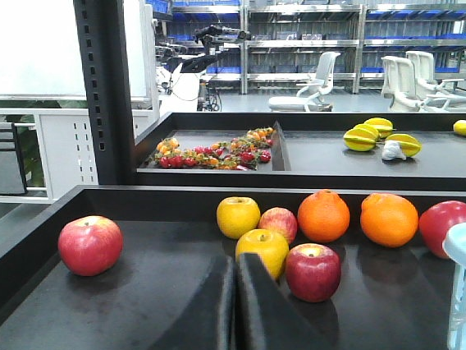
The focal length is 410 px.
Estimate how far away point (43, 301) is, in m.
0.597
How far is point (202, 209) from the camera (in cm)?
83.1
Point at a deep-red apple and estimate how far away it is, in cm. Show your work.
Position in the image: (90, 240)
Edges: (83, 218), (99, 273)
Span in pixels = sqrt((99 - 83)^2 + (273 - 218)^2) = 57 px
True span: about 8.9 cm
Depth = focal length * true span / span in pixels = 410 * 8.9 / 57 = 64.0 cm
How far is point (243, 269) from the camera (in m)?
0.105
